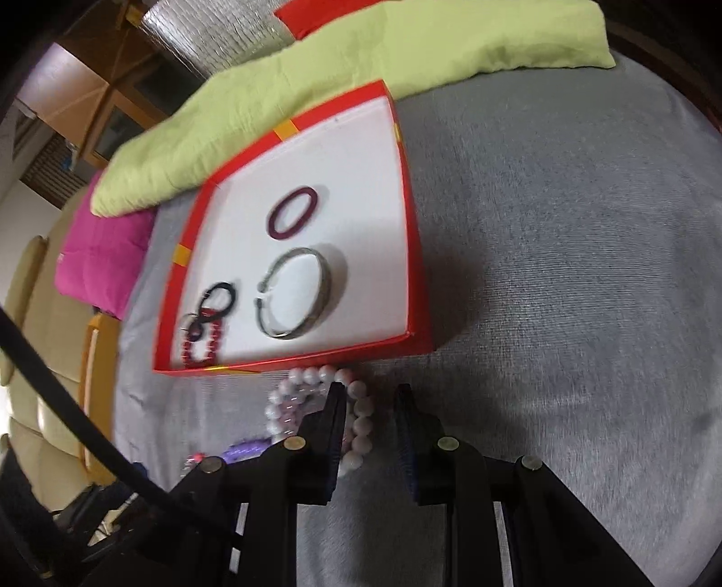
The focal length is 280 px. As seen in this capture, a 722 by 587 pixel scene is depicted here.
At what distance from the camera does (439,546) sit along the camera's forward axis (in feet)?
0.31

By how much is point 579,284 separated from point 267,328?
189mm

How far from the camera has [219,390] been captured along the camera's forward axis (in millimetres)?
192

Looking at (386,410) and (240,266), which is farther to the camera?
(240,266)

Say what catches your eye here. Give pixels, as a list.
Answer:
- white bead bracelet (315, 406)

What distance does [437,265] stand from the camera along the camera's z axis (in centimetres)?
14.4

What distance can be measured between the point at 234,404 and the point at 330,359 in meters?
0.10

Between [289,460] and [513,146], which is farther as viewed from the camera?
[513,146]

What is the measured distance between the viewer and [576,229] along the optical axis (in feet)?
0.38

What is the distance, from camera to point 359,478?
4.89 inches

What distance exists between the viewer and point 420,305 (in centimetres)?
12.2

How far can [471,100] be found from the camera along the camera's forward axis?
0.597ft

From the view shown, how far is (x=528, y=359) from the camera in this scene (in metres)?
0.11

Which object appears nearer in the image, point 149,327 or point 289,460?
point 289,460

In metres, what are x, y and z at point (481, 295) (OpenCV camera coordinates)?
(0.057, -0.011, 0.128)

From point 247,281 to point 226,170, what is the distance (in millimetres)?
208

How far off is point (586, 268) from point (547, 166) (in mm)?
78

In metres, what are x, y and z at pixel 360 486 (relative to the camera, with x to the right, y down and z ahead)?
(-0.003, 0.085, 0.123)
